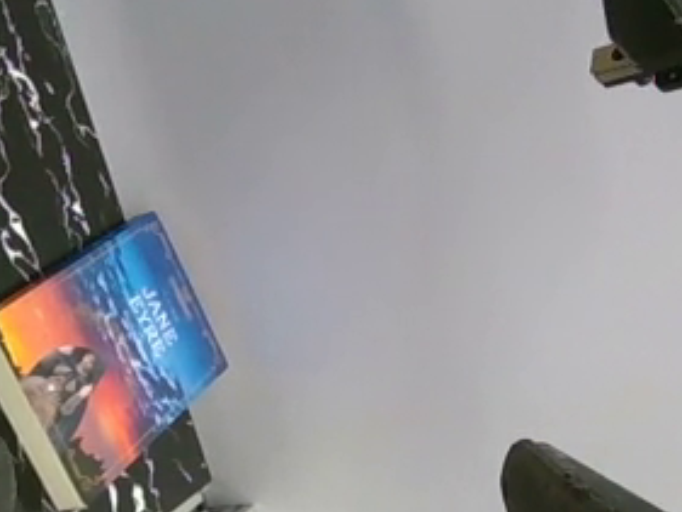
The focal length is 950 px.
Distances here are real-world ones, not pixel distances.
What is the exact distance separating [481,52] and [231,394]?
353mm

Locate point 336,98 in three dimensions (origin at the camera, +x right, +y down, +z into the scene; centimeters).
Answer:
(-0.5, -11.5, 71.3)

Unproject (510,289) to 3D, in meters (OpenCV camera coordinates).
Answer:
(0.122, 0.026, 0.697)

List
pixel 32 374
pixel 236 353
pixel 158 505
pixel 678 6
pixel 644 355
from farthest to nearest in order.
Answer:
pixel 236 353 → pixel 158 505 → pixel 644 355 → pixel 32 374 → pixel 678 6

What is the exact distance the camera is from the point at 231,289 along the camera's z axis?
0.787 meters

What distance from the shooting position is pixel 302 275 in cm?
76.0

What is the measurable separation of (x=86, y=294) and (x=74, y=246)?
56mm

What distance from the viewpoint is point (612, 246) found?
66.1 centimetres

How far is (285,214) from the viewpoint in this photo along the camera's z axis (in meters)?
0.752

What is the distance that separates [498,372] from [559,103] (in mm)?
201

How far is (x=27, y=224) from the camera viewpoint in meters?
0.678

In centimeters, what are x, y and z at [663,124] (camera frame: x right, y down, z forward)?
(20.7, -8.3, 63.1)

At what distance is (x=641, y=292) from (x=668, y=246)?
0.037 m

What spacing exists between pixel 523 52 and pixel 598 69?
0.366 m

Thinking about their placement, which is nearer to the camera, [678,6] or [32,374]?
[678,6]

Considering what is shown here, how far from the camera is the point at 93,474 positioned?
639 mm

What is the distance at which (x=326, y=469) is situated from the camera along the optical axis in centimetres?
79.7

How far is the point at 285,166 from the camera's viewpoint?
74.2 centimetres

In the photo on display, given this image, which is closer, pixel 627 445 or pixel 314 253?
pixel 627 445

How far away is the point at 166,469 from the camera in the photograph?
2.454 feet

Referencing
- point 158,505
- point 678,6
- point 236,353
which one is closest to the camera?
point 678,6

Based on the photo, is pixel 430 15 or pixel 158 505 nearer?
pixel 430 15

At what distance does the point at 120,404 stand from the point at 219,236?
0.171m
